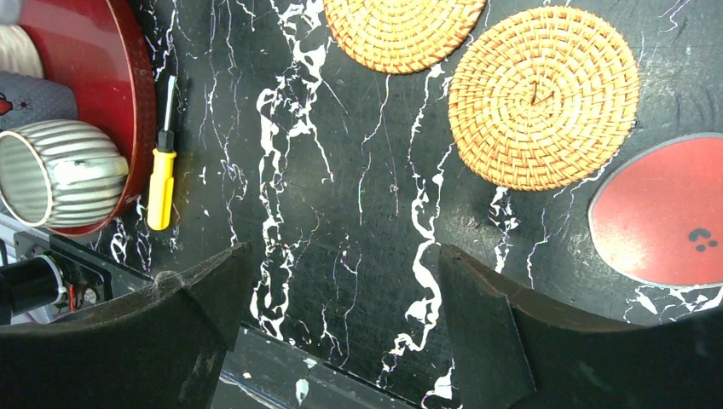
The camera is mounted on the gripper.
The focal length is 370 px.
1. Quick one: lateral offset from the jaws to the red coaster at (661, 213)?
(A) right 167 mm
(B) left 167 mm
A
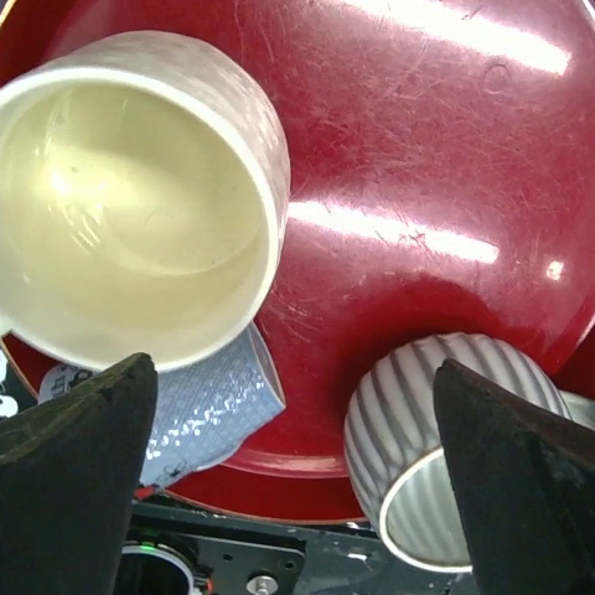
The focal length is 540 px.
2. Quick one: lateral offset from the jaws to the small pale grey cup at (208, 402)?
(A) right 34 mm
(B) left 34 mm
B
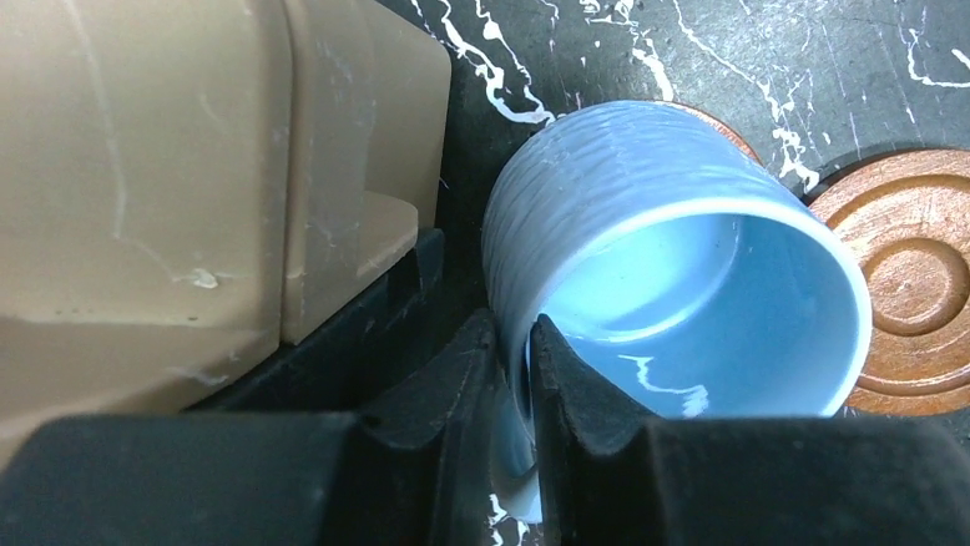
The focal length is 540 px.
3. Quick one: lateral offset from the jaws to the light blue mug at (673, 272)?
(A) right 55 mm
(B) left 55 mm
A
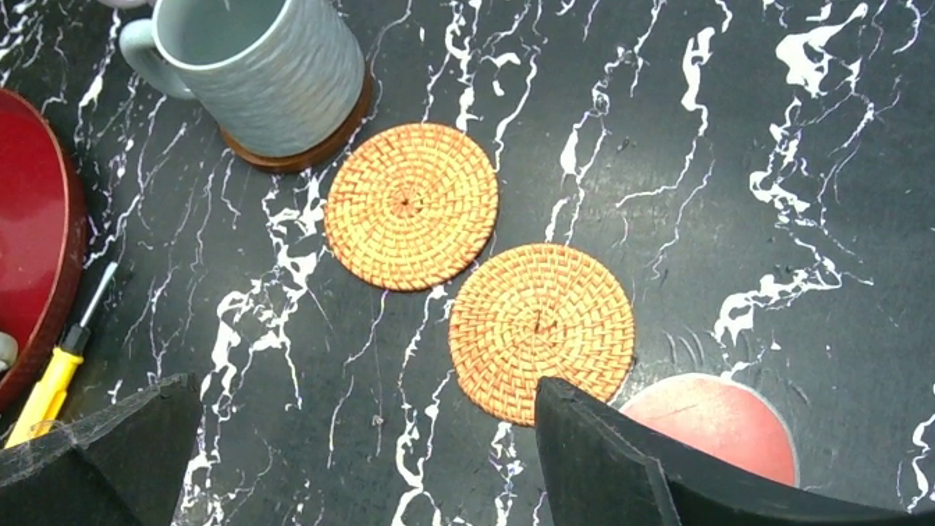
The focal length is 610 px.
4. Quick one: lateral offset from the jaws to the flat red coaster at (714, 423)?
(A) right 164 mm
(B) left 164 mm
A
